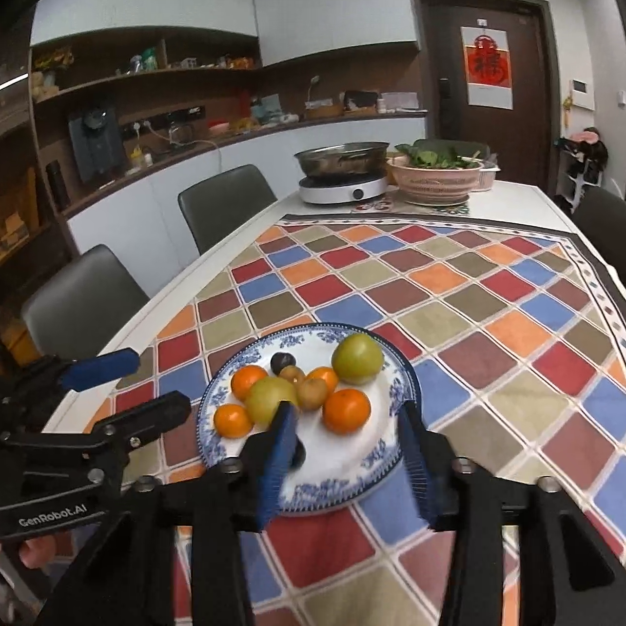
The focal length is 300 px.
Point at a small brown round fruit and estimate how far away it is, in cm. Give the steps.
Position in the image: (313, 391)
Edge pixels: (310, 378), (315, 410)
Apparent size = √((315 - 310)² + (410 - 378)²) = 32 px
True size ≈ 2.8 cm
Depth = focal length × true size / apparent size = 300 × 2.8 / 32 = 26.2 cm
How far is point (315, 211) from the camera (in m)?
0.744
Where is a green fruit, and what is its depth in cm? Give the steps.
Position in the image: (356, 361)
Edge pixels: (339, 377), (375, 341)
Apparent size = √((375 - 339)² + (377 - 341)²) = 51 px
True size ≈ 4.7 cm
Depth = focal length × true size / apparent size = 300 × 4.7 / 51 = 27.6 cm
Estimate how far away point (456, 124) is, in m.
1.720
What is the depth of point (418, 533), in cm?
17.9
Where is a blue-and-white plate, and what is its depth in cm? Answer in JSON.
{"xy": [345, 466], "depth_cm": 22.5}
